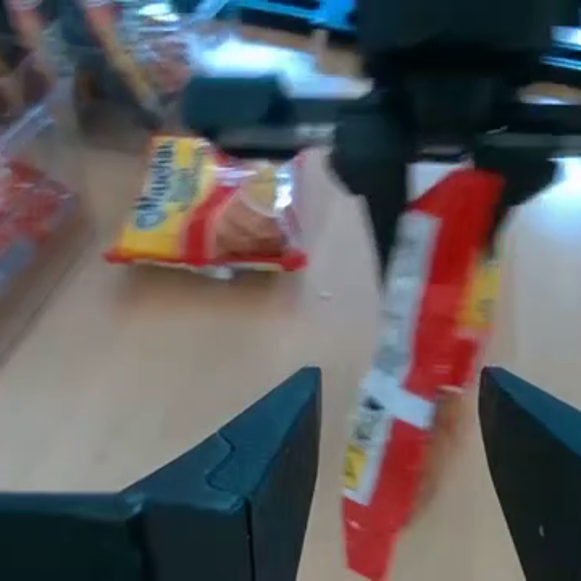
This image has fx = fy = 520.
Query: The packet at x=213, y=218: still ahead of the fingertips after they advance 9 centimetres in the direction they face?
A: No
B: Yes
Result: B
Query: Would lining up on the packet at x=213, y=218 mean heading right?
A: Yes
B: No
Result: B
